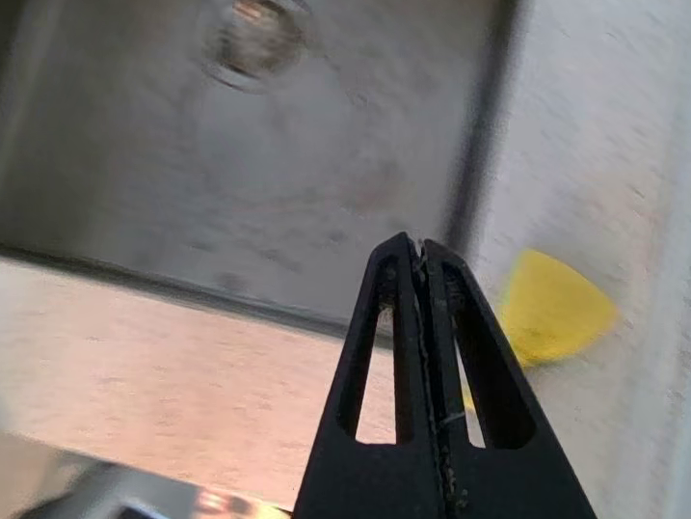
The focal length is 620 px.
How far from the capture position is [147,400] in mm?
377

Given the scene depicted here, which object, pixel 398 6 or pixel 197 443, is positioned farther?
pixel 398 6

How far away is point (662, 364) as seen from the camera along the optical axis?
0.316m

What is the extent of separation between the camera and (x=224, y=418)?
370 millimetres

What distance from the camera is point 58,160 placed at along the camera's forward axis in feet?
2.128

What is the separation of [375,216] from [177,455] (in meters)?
0.318

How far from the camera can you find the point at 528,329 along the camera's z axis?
338mm

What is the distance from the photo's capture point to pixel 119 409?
0.378 m

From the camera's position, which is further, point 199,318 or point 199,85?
point 199,85

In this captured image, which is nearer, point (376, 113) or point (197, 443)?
point (197, 443)

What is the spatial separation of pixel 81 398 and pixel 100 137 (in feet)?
1.161

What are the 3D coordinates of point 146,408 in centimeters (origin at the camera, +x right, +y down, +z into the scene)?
(-12.2, 9.1, 37.7)

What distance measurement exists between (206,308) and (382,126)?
0.318 metres

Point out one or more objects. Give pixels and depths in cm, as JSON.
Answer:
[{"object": "sponge", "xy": [553, 306], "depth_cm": 34.2}]

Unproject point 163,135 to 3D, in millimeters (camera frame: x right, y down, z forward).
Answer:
(-188, -127, 645)

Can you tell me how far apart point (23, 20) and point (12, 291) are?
39.6 centimetres

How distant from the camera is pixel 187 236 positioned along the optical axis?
62.1 centimetres

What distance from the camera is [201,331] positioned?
14.97 inches
